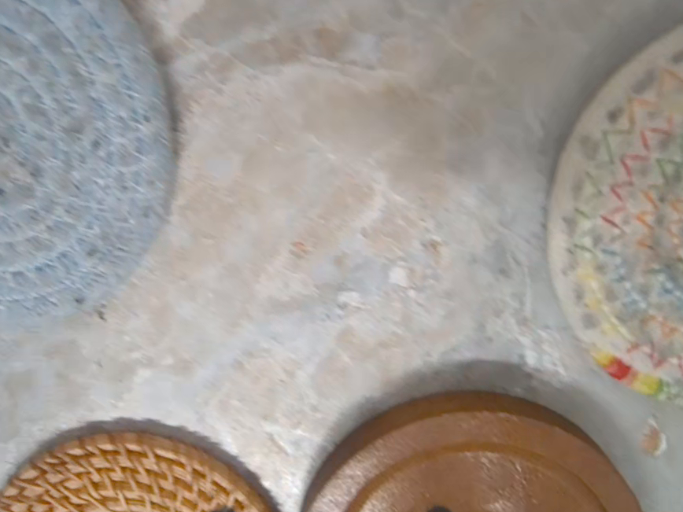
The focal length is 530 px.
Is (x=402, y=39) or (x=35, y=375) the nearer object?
(x=402, y=39)

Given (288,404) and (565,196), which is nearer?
(565,196)

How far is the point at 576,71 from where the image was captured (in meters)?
0.14

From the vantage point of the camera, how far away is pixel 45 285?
15.5 centimetres

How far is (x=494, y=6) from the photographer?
0.461ft

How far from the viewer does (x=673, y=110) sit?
0.460 feet

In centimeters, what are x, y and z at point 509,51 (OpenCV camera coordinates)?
(4.5, -5.2, 14.3)

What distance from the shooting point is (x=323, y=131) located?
5.80 inches

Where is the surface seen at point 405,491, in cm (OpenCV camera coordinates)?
(1.9, 6.6, 16.4)

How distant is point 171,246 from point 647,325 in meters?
0.14

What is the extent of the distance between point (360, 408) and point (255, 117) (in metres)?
0.09

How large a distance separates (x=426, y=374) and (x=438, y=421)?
0.01m

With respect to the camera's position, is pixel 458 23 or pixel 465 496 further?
pixel 465 496

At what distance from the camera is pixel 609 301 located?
153mm

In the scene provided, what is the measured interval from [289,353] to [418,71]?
8.6 cm

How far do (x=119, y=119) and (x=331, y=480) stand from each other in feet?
0.38

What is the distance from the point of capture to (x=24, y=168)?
15.3cm

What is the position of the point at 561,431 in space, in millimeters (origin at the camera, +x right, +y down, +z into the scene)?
(63, 47, 157)

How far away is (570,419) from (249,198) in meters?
0.12

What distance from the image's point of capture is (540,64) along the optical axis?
144 mm

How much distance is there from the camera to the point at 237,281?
0.520 ft
